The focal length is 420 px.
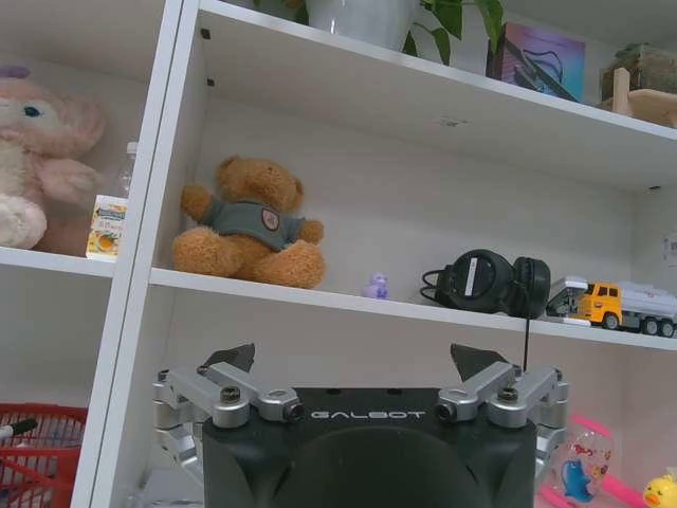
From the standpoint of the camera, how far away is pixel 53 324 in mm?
654

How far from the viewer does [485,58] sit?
804mm

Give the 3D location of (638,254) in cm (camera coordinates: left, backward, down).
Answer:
(-67.7, -91.1, -0.6)

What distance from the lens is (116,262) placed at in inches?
18.34

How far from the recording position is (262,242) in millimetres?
612

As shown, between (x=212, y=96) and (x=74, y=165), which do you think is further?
(x=212, y=96)

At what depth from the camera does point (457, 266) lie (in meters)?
0.646

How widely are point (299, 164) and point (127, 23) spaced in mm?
333

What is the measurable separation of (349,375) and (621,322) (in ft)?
1.645

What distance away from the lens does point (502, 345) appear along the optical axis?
83.3 centimetres

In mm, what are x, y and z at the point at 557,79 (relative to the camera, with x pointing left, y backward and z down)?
(-387, -708, -306)

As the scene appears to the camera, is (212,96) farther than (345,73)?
Yes

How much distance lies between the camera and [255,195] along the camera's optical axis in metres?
0.643

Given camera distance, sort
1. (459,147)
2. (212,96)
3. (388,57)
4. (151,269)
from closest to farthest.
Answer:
(151,269) → (388,57) → (212,96) → (459,147)

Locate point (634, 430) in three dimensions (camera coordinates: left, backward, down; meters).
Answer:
(-0.630, -0.861, 0.362)

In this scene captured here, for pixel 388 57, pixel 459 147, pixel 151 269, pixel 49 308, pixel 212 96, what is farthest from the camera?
pixel 459 147

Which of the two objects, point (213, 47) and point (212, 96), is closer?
point (213, 47)

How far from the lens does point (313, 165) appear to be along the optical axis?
77.0 centimetres

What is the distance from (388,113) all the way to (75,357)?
0.653m

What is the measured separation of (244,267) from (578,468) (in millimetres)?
693

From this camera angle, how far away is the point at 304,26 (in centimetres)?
53.9

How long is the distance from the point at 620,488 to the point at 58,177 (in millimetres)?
1093

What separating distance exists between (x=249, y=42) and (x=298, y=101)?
0.517 feet
